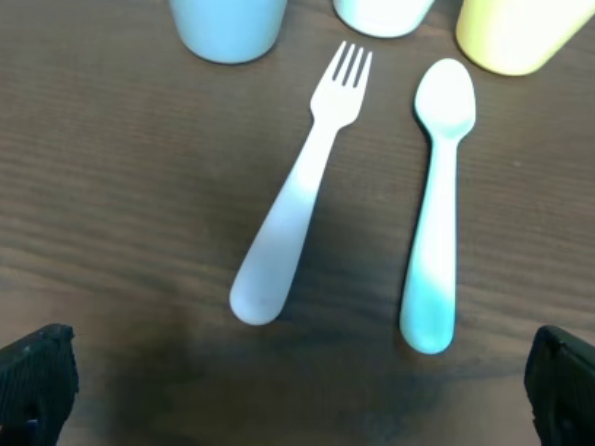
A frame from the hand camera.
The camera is 19.2 cm above the work surface.
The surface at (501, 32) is 3.0 cm above the work surface.
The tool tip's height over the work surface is 9.3 cm.
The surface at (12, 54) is 0.0 cm above the work surface.
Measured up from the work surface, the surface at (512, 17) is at 4.2 cm.
